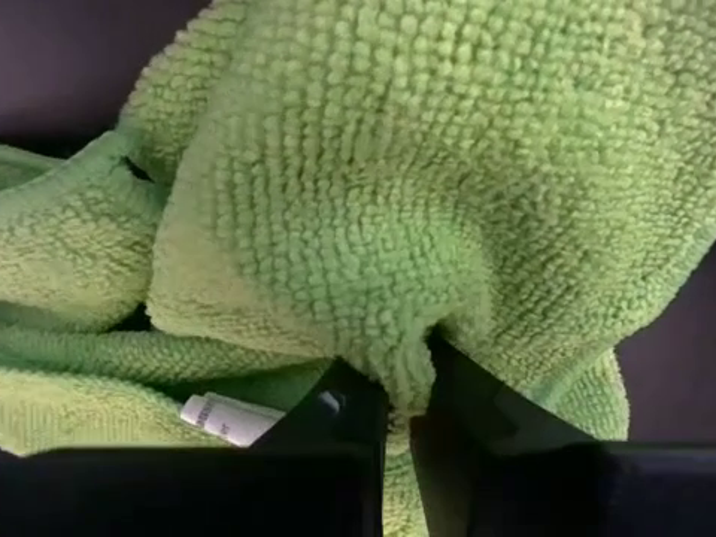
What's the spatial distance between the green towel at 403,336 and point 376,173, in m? Around 0.029 m
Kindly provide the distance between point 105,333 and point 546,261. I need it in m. Around 0.105 m
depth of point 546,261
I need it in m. Around 0.094 m
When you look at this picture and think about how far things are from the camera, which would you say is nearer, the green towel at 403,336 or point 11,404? The green towel at 403,336
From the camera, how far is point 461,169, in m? Around 0.086 m
